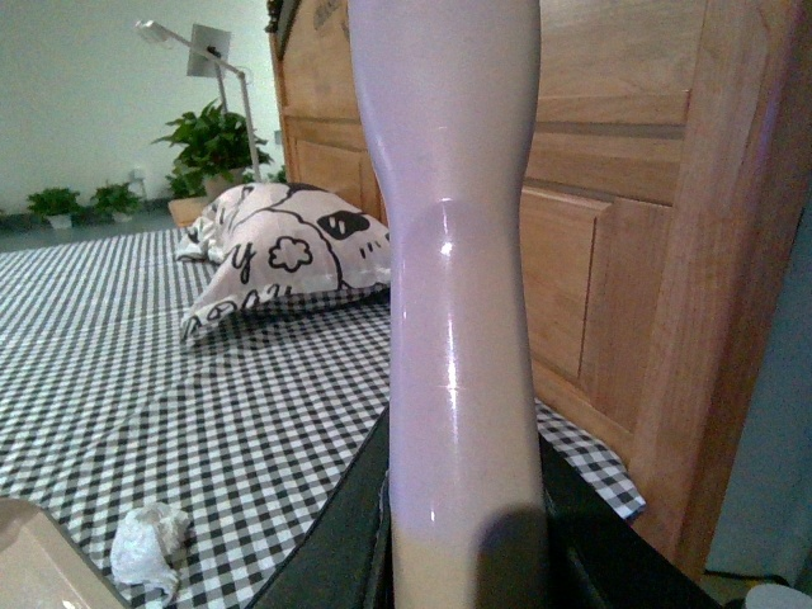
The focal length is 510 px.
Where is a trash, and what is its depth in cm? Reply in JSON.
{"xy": [150, 543], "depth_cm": 40.5}
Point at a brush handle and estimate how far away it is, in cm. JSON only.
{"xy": [449, 254], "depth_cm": 8.4}
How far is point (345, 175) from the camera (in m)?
1.04
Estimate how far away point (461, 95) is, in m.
0.09
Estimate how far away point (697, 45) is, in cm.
36.0
